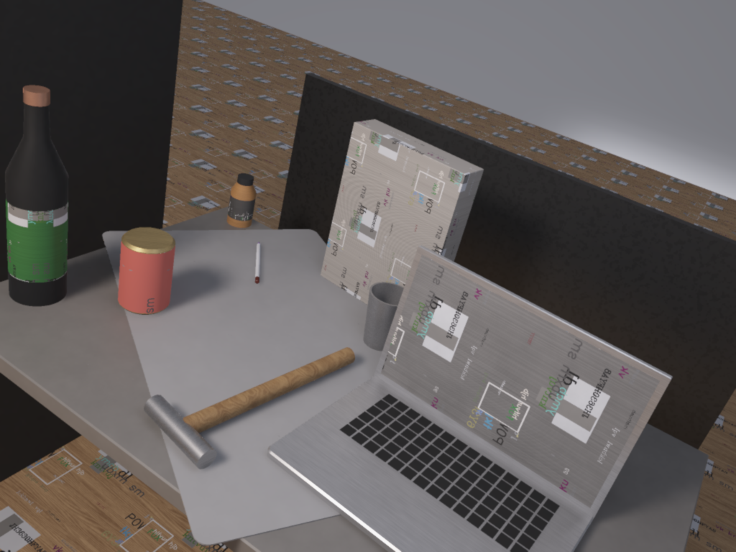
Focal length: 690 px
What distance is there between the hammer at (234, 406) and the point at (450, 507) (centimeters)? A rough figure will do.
Around 29 centimeters.
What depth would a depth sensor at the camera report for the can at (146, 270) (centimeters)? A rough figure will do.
96 centimeters, roughly.
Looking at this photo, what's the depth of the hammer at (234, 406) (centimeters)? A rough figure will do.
Estimated at 85 centimeters.
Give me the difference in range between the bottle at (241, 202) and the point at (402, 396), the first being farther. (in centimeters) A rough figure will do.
That's about 33 centimeters.
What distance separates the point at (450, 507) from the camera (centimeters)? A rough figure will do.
The point at (450, 507) sits about 80 centimeters away.
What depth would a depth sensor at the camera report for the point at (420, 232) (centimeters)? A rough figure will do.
Estimated at 106 centimeters.
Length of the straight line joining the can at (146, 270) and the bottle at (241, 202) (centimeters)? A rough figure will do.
roughly 36 centimeters
